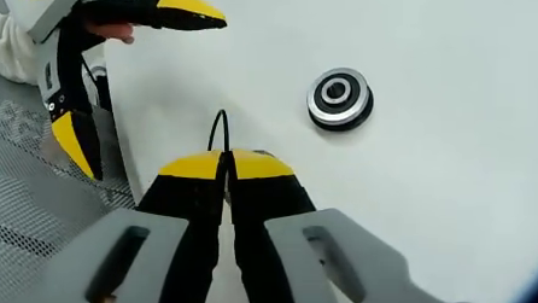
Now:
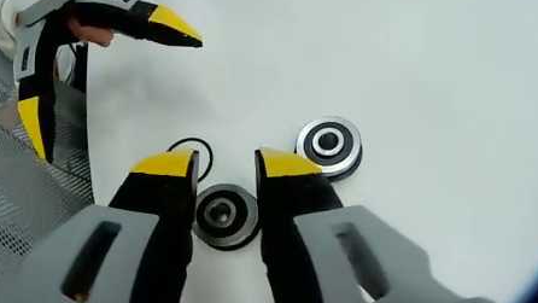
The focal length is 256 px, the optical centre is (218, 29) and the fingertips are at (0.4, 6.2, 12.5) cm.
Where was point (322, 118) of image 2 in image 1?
[329, 72]
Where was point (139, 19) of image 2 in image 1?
[149, 9]
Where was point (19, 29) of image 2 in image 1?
[36, 49]
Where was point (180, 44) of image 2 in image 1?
[200, 26]
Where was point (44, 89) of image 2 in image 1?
[74, 102]
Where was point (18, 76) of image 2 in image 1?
[47, 97]
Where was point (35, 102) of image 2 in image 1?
[68, 117]
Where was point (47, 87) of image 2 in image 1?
[78, 98]
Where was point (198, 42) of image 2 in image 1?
[221, 22]
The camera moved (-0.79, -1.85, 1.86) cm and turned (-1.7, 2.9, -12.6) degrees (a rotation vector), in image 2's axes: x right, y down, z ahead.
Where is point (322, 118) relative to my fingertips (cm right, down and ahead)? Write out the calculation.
Match in image 1: (329, 72)
Lens distortion: too large to triangulate
Depth by eye ≈ 15.0 cm
Right of the camera ≈ 6.8 cm
Down from the camera ≈ 5.8 cm
From the fingertips = (right, down, depth) − fingertips = (6.8, 5.8, 15.0) − (0.4, 6.2, 12.5) = (6.4, -0.4, 2.5) cm
Is that point where the fingertips would close? no
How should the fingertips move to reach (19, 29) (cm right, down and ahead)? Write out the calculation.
Match in image 1: (36, 49)
Lens distortion: too large to triangulate
Depth by eye ≈ 18.9 cm
Right of the camera ≈ -18.7 cm
Down from the camera ≈ 0.0 cm
From the fingertips = (right, down, depth) − fingertips = (-18.7, 0.0, 18.9) − (0.4, 6.2, 12.5) = (-19.1, -6.2, 6.4) cm
Is that point where the fingertips would close? no
